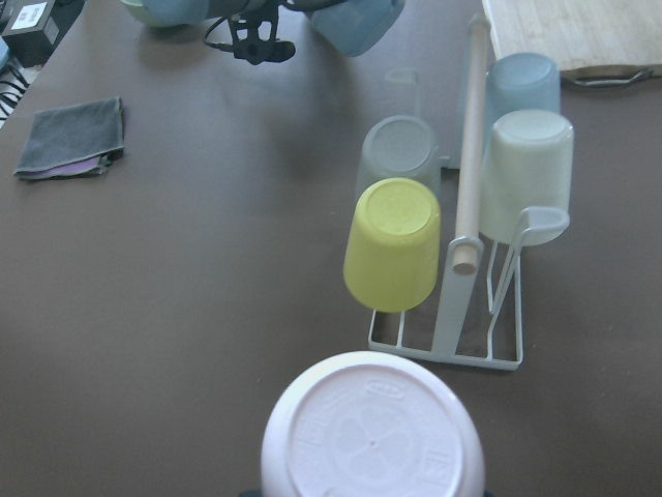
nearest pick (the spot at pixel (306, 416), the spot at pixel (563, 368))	the spot at pixel (306, 416)
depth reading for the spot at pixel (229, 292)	513 mm
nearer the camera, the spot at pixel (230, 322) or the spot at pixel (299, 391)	the spot at pixel (299, 391)
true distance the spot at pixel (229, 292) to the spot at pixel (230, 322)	36 mm
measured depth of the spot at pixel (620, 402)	407 mm
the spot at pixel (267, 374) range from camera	457 mm
